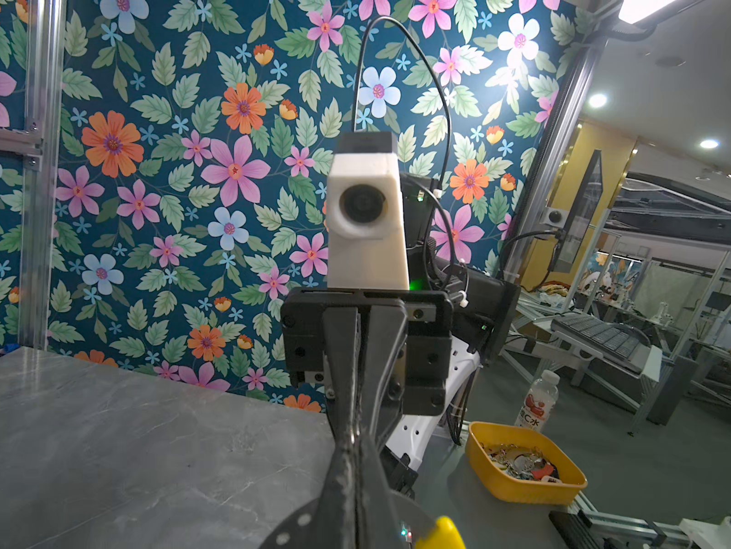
(1) Quick check: width of the yellow tray at pixel (508, 488) in inches? Round it. Number only.
Solution: 10
(2) From the camera's point of view, which is nearer: the bottle at pixel (541, 397) or the yellow tray at pixel (508, 488)?
Solution: yellow tray
(3) how far the yellow tray at pixel (508, 488) from the bottle at pixel (541, 397)
Give it in inches. Round it. Number only.
Solution: 12
